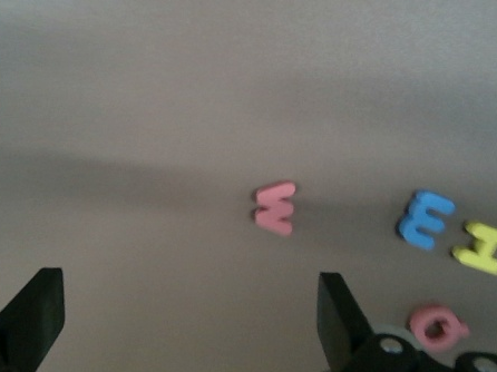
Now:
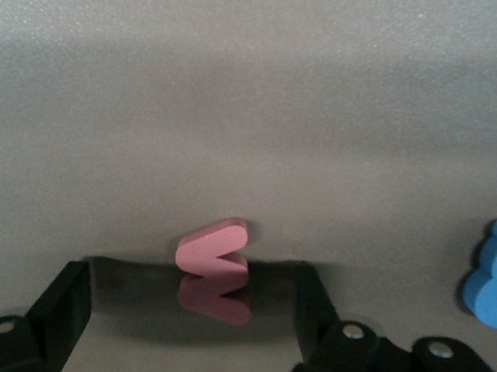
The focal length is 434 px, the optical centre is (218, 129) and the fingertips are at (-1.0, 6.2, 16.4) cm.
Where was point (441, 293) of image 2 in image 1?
[388, 225]
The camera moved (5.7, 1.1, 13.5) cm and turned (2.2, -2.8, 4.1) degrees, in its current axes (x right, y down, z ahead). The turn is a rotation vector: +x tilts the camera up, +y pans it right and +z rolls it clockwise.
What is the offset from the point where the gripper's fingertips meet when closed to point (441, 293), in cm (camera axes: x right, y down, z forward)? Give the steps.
Same point in image 1: (388, 225)
Lens distortion: small
Without the rotation = (388, 225) rotated by (-2.2, 2.8, -4.1) degrees = (422, 231)
Shift in y = 231 - 293 = -62 px
Pixels from centre = 231 - 129 = 102 px
Depth = (focal length × move down - pixels from centre × move ahead) / shift = (434 × 1.1 - 102 × 13.5) / (-62) = (477.4 - 1377) / (-62) = -899.6 / (-62) = 14.5 cm
Right of the camera = (x - centre x) × depth / focal length = (441 - 218) × 14.5 / 434 = 7.5 cm
Down from the camera = (y - centre y) × depth / focal length = (293 - 129) × 14.5 / 434 = 5.5 cm
From the fingertips = (right, down, depth) - fingertips = (7.5, 5.5, 14.5) - (-1.0, 6.2, 16.4) = (8.5, -0.7, -1.9) cm
Between the fingers? no
